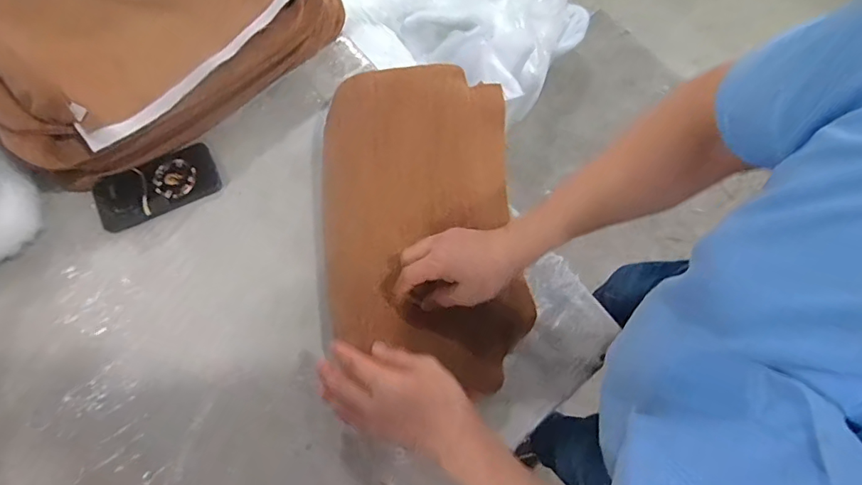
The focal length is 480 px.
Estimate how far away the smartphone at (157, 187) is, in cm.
68.7
